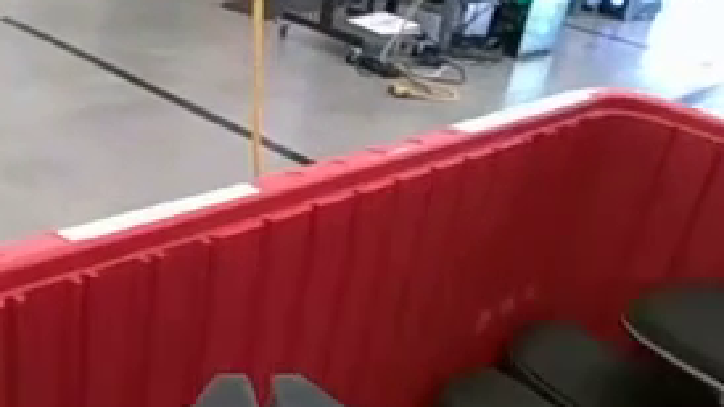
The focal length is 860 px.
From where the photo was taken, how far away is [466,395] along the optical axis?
0.568 metres

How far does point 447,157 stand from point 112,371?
0.227m

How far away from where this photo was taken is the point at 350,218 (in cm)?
42.0

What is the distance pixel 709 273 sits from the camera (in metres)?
0.626

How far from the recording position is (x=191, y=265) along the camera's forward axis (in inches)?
13.38

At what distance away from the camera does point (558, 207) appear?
0.622 m

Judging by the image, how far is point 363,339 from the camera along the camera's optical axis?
47.7 cm

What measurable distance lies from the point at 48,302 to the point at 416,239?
239 mm

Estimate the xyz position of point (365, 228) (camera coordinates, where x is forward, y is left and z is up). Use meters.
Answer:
(0.436, 0.000, -0.013)

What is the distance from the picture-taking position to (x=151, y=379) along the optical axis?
346 millimetres

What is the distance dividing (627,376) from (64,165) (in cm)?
238.2

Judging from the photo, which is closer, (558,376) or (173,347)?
(173,347)

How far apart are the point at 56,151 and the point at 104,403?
8.638 ft

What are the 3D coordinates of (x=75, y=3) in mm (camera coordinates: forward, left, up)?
(4405, 1518, 1068)

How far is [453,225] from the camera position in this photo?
0.507 m

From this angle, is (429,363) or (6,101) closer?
(429,363)

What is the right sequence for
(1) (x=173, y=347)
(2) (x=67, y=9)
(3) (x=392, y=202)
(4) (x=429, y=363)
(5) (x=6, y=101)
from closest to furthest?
1. (1) (x=173, y=347)
2. (3) (x=392, y=202)
3. (4) (x=429, y=363)
4. (5) (x=6, y=101)
5. (2) (x=67, y=9)

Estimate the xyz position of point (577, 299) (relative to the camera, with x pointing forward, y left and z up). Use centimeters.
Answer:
(67.3, -15.4, -7.2)

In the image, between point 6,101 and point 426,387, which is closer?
point 426,387

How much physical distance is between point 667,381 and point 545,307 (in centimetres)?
9.8

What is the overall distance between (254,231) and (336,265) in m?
0.074

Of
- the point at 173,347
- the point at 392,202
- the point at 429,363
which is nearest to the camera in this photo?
the point at 173,347

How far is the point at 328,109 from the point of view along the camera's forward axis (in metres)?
3.659
